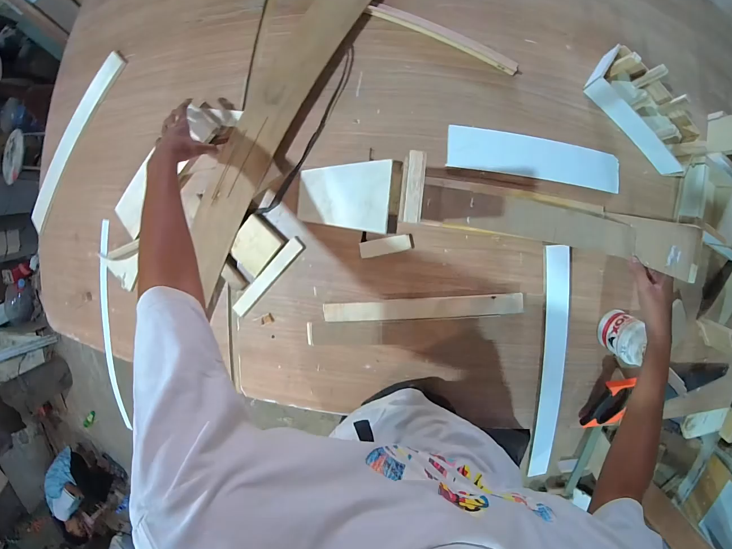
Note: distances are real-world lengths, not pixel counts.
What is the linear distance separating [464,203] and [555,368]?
37.5 cm

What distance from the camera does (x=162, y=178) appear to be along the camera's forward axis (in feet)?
1.31

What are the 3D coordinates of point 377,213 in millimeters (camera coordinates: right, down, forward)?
(14, -72, 408)

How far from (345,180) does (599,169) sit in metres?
0.48

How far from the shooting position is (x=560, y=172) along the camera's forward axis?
0.54 m

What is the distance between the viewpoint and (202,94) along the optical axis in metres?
0.60

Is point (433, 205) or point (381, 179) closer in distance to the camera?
point (381, 179)

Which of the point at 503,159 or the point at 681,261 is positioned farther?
the point at 503,159

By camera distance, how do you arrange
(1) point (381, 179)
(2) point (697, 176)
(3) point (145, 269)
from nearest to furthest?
(3) point (145, 269) < (1) point (381, 179) < (2) point (697, 176)

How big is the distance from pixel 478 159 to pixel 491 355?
14.04 inches

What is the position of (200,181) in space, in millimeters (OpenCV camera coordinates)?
(-323, -180, 607)

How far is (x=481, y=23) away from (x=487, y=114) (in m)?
0.20

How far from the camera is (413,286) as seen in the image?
23.87 inches

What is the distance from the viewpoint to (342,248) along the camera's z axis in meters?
0.61

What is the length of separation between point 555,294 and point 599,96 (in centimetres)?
39.1

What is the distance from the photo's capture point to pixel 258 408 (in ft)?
5.35

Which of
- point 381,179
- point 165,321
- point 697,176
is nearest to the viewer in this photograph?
point 165,321

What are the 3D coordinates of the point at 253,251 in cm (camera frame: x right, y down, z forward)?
(-20.7, -4.2, 61.9)

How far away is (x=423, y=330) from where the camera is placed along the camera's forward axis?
2.018 feet

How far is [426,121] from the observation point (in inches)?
21.83

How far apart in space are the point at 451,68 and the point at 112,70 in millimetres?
809

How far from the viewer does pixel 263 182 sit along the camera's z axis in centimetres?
59.6
